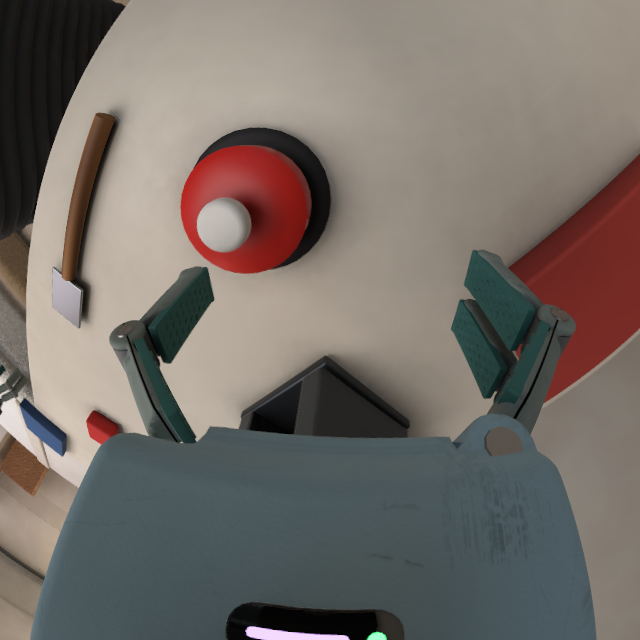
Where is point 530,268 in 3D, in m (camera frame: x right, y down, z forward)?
(0.157, -0.038, 0.173)

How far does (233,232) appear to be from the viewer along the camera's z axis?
0.131 m

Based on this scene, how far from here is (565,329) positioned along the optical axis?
6.5 centimetres

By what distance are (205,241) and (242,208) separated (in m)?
0.026

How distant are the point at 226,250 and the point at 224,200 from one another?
2.6 centimetres

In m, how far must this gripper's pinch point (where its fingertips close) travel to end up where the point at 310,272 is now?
0.089

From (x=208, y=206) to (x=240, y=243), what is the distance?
25mm

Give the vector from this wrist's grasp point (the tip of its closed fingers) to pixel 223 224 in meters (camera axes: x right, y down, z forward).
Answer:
(-0.054, -0.030, 0.000)

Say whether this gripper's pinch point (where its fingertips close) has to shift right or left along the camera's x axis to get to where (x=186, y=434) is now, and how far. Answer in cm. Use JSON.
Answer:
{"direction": "left", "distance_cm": 4.3}

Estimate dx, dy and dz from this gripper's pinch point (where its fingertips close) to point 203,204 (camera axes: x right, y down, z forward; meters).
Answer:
(-0.074, -0.050, 0.017)

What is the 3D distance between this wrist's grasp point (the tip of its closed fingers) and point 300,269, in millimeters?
90

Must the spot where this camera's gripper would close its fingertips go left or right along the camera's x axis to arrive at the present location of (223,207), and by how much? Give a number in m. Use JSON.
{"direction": "left", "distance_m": 0.053}

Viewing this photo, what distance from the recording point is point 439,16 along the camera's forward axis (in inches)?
3.84

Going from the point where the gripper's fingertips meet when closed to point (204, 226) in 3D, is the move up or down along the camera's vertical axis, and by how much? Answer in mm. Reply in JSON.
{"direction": "up", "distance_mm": 31}

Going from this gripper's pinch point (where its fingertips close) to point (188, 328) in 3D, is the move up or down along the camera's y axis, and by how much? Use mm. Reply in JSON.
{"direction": "down", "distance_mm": 19}

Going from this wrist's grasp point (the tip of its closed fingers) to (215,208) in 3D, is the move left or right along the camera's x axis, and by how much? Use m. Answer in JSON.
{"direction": "left", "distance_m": 0.057}

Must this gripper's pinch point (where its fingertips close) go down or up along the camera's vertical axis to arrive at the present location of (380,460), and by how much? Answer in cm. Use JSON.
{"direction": "down", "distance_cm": 3.7}

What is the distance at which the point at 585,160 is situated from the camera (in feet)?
0.433

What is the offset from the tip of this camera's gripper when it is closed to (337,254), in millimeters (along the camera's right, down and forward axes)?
(5, -32, 75)

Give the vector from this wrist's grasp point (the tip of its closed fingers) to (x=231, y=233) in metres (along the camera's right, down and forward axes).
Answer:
(-0.051, -0.026, 0.002)
